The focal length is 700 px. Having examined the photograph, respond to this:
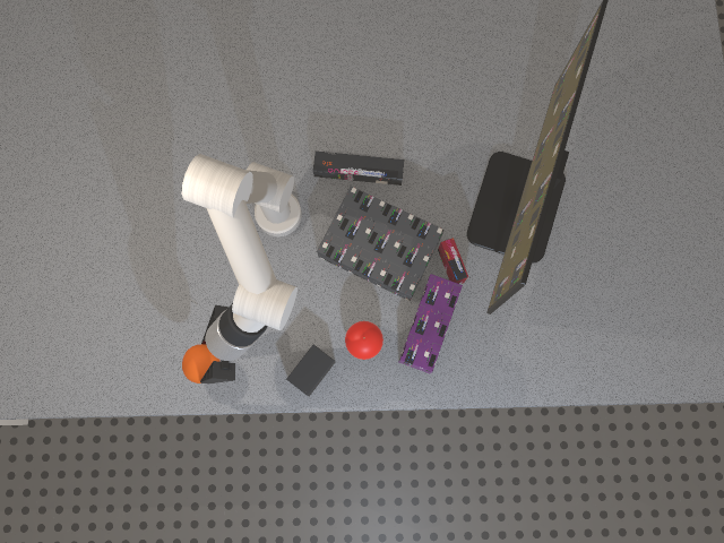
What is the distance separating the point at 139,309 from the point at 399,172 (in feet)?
2.034

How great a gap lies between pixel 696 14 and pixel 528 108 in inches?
17.95

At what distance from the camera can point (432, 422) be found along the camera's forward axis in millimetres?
2065

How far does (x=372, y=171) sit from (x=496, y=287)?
1.193ft

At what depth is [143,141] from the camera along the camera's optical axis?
5.108 ft

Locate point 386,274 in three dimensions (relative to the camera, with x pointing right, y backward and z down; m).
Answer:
(0.050, -1.434, 0.006)

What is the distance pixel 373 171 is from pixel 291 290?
1.585 ft

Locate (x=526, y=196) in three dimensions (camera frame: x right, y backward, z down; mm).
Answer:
(318, -1359, -145)

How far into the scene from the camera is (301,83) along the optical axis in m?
1.583

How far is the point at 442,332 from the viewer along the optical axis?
4.596 feet

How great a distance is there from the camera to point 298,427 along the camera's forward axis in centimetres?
206.5

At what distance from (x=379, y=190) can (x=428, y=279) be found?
23.7 centimetres

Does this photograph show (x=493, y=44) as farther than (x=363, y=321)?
Yes

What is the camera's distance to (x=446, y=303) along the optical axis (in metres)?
1.413

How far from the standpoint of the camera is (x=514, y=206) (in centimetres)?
151.1

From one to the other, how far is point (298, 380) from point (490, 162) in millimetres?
624

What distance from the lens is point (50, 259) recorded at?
4.933ft

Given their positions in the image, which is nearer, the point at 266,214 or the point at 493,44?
the point at 266,214

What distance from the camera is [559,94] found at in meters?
1.362

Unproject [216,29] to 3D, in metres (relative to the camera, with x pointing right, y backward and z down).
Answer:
(-0.333, -1.612, -0.553)
